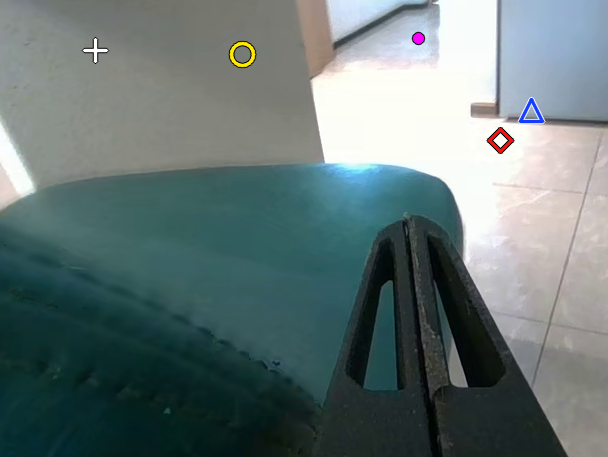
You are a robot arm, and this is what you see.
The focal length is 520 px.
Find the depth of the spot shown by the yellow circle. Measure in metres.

0.87 m

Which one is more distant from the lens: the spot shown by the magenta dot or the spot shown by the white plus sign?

the spot shown by the magenta dot

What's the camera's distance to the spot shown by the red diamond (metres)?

1.81 m

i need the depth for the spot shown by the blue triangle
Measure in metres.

1.91 m

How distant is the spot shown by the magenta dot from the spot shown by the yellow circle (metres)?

2.70 m

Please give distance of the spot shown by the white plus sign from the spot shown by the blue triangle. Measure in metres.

1.70 m

